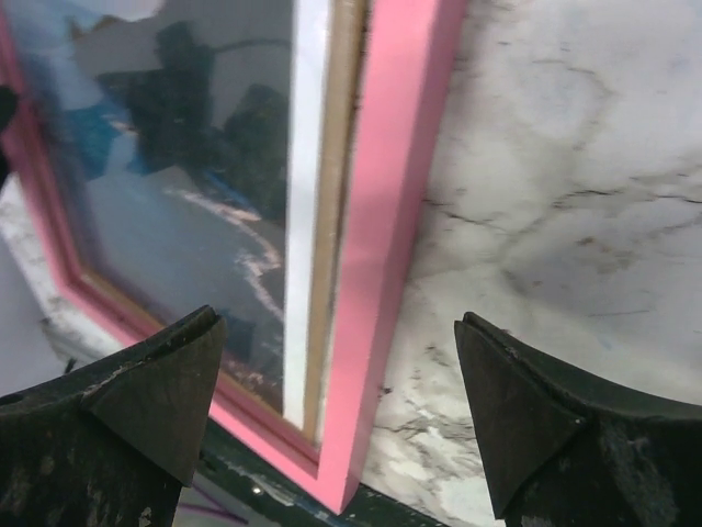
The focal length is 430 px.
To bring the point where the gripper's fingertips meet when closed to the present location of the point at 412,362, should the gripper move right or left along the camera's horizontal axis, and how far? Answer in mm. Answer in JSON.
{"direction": "right", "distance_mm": 34}

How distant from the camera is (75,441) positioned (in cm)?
7.3

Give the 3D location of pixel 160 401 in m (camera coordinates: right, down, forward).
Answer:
(-0.047, 0.032, 0.103)

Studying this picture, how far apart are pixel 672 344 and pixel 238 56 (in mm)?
196

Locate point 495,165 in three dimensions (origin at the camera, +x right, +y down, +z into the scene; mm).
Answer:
(47, -34, 142)

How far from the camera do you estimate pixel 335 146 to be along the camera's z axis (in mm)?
174

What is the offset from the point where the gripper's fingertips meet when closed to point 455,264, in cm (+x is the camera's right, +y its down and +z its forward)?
(4.5, -2.0, 1.9)

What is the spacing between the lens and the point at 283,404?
11.62 inches

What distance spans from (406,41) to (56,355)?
2.504ft

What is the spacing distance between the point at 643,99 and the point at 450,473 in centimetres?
19.3

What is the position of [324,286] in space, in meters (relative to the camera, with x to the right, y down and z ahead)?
(-0.015, 0.010, 0.216)

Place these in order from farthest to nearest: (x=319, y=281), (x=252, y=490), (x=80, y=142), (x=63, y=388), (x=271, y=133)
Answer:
(x=252, y=490) → (x=80, y=142) → (x=319, y=281) → (x=271, y=133) → (x=63, y=388)

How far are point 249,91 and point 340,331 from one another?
0.114 m

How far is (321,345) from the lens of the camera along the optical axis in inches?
9.43

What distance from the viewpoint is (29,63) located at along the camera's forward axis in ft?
0.976

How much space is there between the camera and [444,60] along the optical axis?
13.0cm

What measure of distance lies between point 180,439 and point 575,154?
0.454 ft

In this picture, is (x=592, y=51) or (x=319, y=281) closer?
(x=592, y=51)

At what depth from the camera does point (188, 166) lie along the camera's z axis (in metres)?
0.241

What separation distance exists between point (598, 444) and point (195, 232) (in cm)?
24.8

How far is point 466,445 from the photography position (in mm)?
208

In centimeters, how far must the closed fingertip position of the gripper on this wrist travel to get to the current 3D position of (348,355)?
5.4

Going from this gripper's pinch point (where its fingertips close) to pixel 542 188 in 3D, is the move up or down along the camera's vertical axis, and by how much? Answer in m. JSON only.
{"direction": "up", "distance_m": 0.044}

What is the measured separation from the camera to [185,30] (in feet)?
0.641

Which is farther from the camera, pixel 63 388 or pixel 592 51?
pixel 592 51

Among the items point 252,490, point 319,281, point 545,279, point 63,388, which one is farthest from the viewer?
point 252,490

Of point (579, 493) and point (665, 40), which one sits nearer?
point (579, 493)
